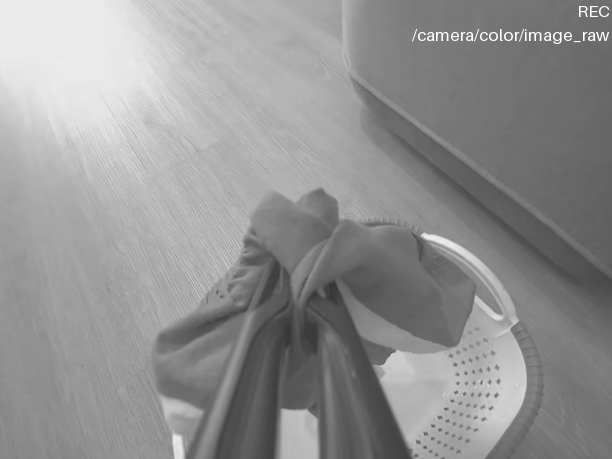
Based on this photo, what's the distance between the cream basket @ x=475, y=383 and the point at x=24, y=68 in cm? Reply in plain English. Somewhere around 127.0 cm.
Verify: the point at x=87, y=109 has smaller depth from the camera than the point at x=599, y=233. no
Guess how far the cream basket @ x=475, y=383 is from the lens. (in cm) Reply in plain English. Close to 32.9 cm.
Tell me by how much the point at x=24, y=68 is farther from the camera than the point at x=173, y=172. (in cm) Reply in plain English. Around 23.6 cm deeper.
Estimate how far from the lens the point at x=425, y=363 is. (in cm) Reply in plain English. It's 39.9 cm away.
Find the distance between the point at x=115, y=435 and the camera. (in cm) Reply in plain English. 40.5 cm, roughly.
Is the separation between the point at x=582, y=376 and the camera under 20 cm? no
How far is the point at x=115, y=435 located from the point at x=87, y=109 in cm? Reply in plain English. 69.7 cm
